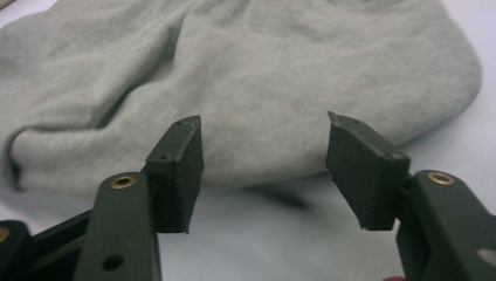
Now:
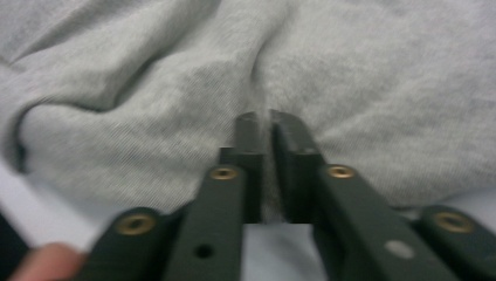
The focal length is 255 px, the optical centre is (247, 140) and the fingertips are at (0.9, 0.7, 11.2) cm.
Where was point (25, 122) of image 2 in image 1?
[15, 147]
